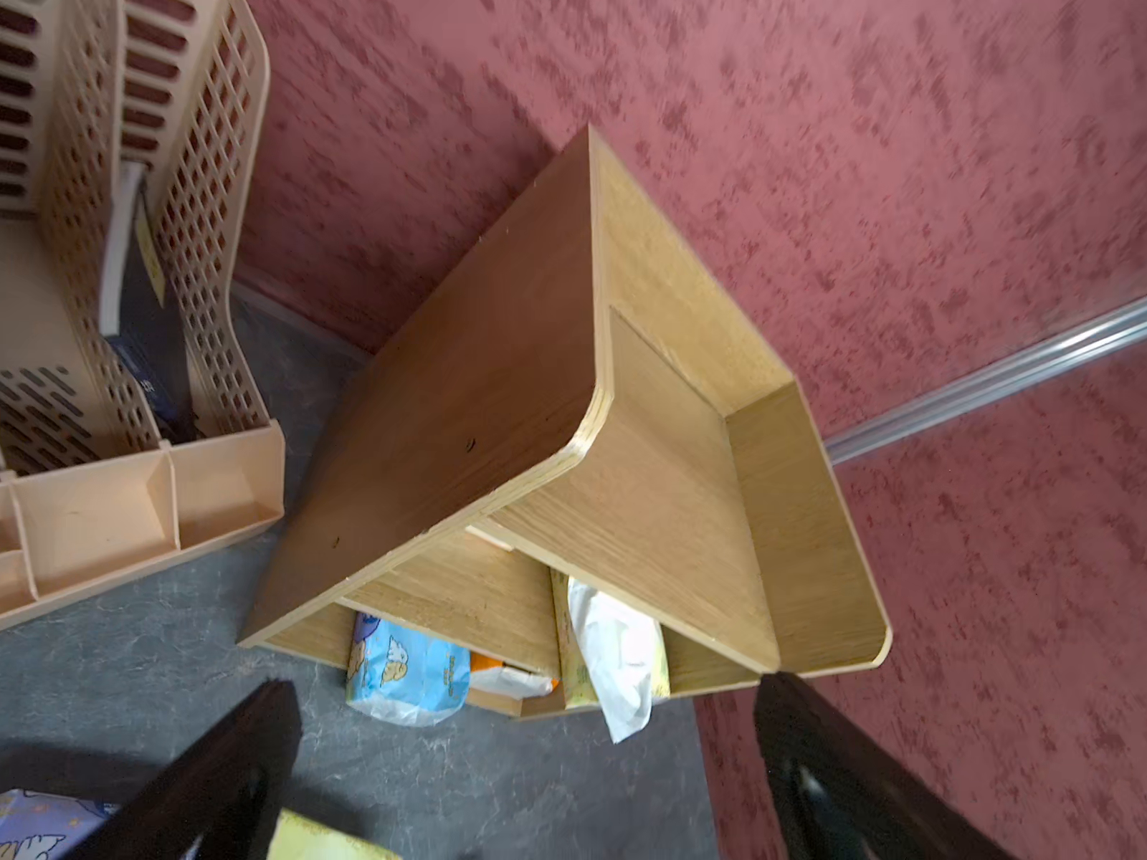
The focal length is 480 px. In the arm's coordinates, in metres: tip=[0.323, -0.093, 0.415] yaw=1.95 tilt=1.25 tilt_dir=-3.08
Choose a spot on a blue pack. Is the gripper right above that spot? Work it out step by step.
Blue pack: at (407, 670)
Going straight down, the gripper lands at: (121, 787)
Offset right in the image ≈ 0.172 m
Offset up in the image ≈ 0.086 m
Image right, in the arm's axes = (cos(yaw), sin(yaw)) = (cos(1.95), sin(1.95)) = (-0.370, 0.929)
Image up, in the arm's axes = (-sin(yaw), cos(yaw)) = (-0.929, -0.370)
Move = offset right × image right + offset up × image up = 0.172 × (-0.370, 0.929) + 0.086 × (-0.929, -0.370) = (-0.144, 0.128) m
New position = tip + move = (0.323, -0.093) + (-0.144, 0.128) = (0.179, 0.035) m
Distance to move = √((-0.144)² + 0.128²) = 0.193 m
Lined up (within 0.02 m)? 0.193 ≥ 0.02, so no
